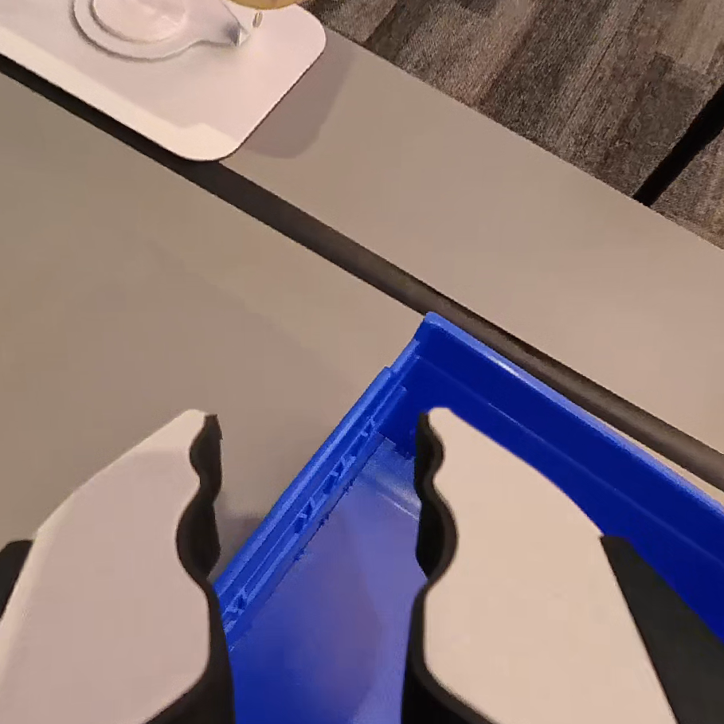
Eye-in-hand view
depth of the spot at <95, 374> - 13.6 inches
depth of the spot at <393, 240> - 17.1 inches
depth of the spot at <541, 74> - 67.9 inches
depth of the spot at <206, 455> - 4.6 inches
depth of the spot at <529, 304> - 17.0 inches
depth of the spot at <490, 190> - 18.6 inches
